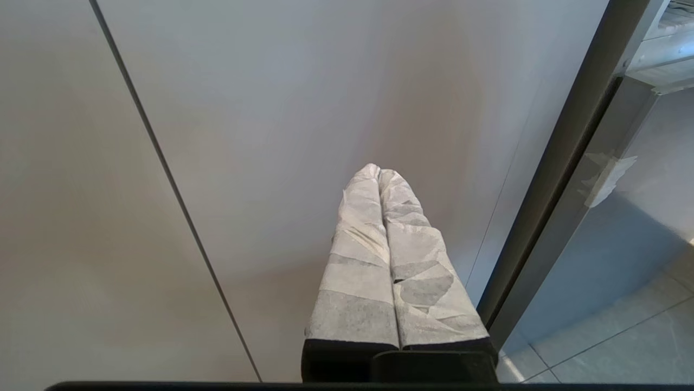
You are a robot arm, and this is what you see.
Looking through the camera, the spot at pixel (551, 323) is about 0.890 m away.
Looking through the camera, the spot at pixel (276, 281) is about 0.480 m away.
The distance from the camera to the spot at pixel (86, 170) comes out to 0.292 m.
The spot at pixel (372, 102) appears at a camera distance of 0.362 m.
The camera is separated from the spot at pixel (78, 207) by 0.310 m.
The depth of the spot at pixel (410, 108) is 0.387 m.
